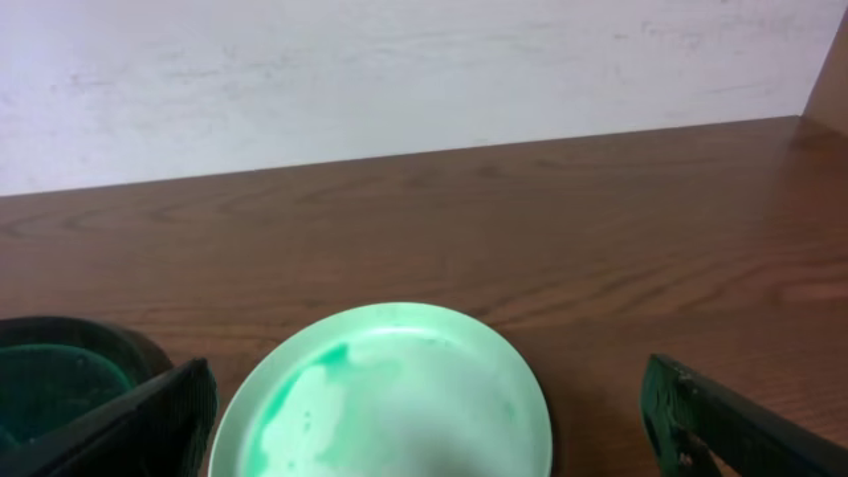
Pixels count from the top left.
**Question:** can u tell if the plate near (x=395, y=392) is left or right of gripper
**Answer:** Should be left.

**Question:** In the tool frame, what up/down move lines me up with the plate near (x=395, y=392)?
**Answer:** Shift 13.8 cm down.

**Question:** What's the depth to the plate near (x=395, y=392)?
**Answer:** Around 28.1 cm.

